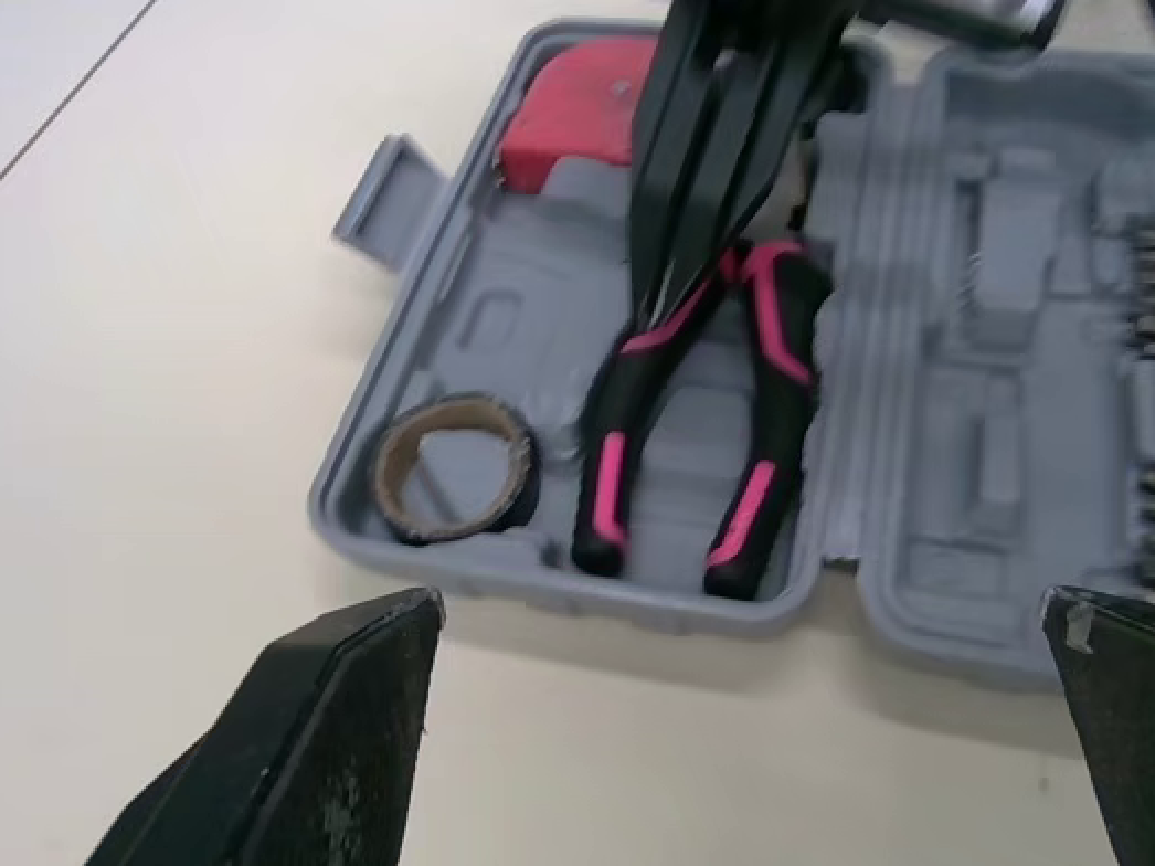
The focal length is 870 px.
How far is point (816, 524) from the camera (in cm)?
19.5
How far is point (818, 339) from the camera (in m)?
0.222
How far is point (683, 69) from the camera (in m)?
0.216
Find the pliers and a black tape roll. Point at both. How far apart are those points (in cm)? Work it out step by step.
Pliers: pixel (782, 286), depth ≈ 22.2 cm
Black tape roll: pixel (486, 414), depth ≈ 21.9 cm
Gap across the image ≈ 8.2 cm
Depth gap = 22.2 − 21.9 = 0.3 cm
Distance = √(gap across the image² + depth gap²) = √(8.2² + 0.3²) = 8.2 cm
